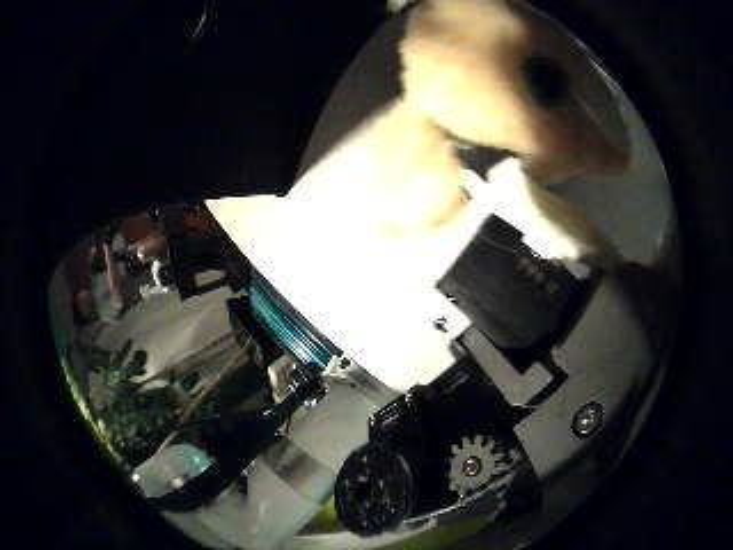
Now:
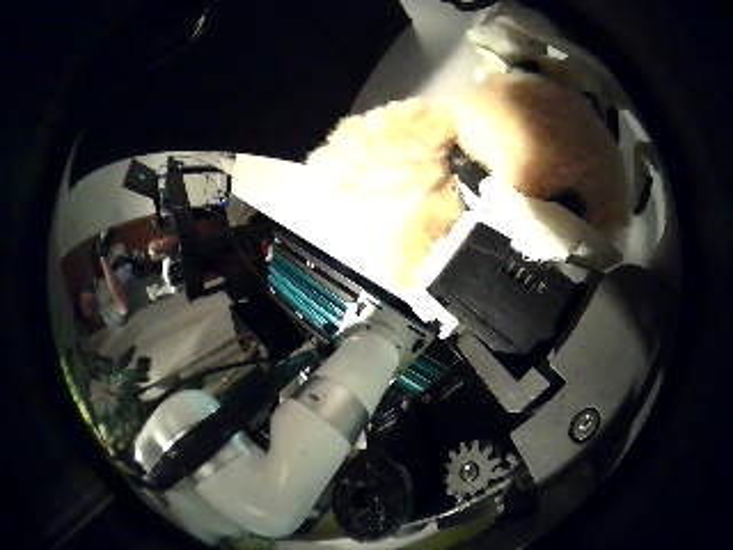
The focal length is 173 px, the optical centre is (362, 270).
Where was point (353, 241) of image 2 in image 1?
[331, 311]
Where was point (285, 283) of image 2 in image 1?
[267, 310]
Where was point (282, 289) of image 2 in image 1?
[265, 315]
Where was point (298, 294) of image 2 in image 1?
[281, 325]
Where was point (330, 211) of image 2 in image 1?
[301, 265]
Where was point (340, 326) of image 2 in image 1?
[324, 369]
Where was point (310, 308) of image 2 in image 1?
[293, 342]
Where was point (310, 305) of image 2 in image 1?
[293, 340]
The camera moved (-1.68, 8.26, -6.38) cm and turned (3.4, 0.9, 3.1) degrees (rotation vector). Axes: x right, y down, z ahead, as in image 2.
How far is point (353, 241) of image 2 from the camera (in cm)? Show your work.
In image 1: (331, 311)
Lens distortion: small
Without the rotation = (331, 311) rotated by (-3.4, -0.9, -3.1) degrees = (330, 324)
Shift in y = 324 - 241 = 83 px
Pixels from centre = 324 - 270 = 54 px
Depth = (focal length · move down - pixels from centre · move ahead) / shift = (173 · 8.26 - 54 · (-6.38)) / 83 = (1428.98 - (-344.52)) / 83 = 1773.5 / 83 = 21.4 cm
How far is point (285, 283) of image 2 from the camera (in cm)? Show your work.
In image 1: (267, 310)
Lens distortion: too large to triangulate
Estimated depth ≈ 38.1 cm
